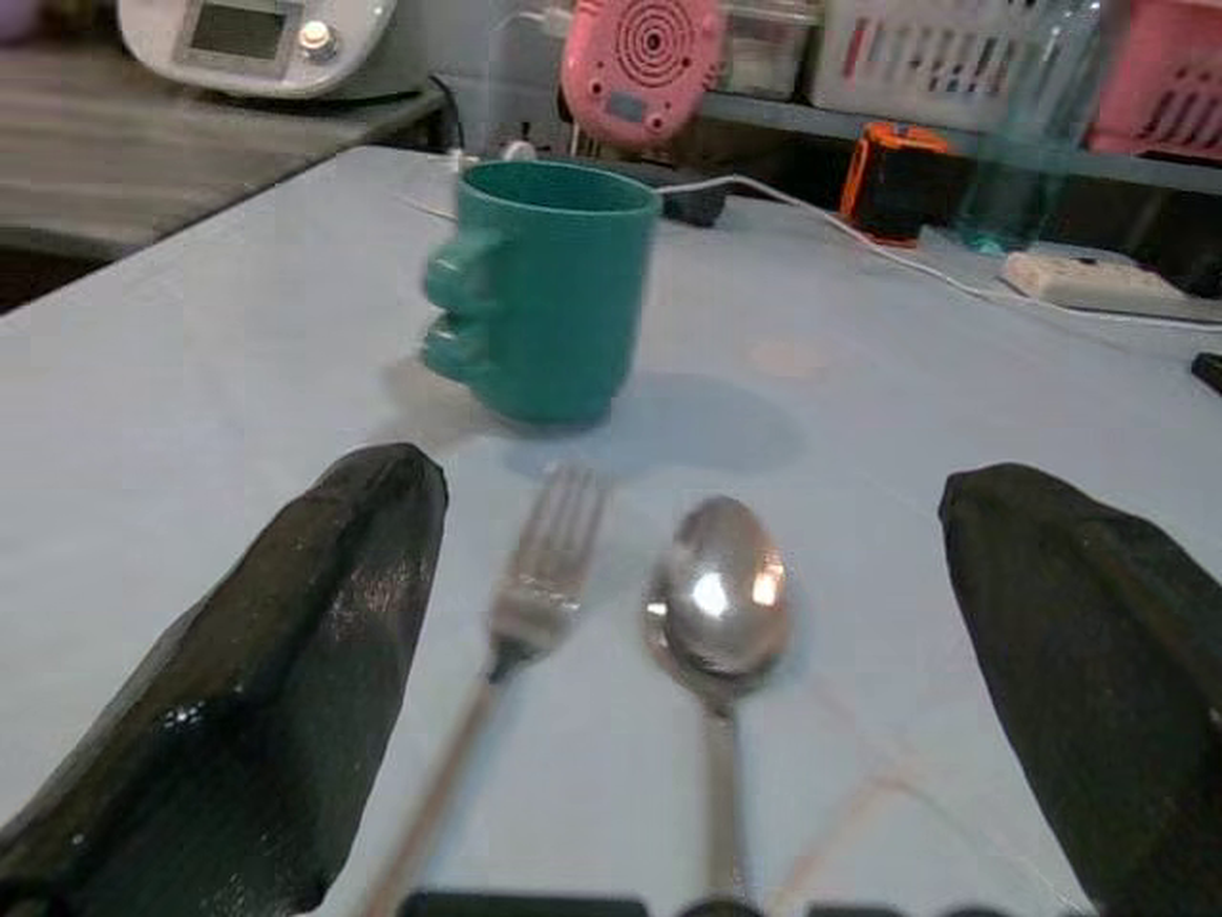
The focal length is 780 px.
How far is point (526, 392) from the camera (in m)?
0.293
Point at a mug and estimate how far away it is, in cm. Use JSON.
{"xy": [556, 287], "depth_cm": 26.8}
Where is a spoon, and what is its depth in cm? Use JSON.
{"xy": [716, 595], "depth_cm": 21.9}
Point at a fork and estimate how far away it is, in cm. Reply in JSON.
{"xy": [516, 610], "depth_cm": 22.4}
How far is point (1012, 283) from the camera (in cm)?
57.7
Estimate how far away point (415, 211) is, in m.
0.551
